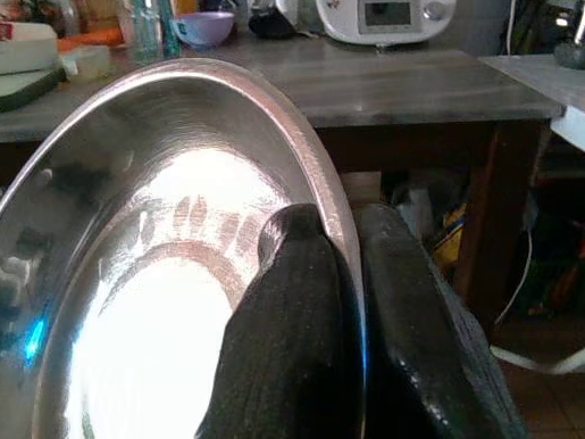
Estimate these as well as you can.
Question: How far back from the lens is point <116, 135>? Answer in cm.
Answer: 15.3 cm

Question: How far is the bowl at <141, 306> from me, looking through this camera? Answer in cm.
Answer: 16.0 cm

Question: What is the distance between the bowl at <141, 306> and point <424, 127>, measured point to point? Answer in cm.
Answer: 45.8 cm

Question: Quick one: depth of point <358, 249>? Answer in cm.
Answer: 8.0 cm

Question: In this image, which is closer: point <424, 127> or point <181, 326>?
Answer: point <181, 326>

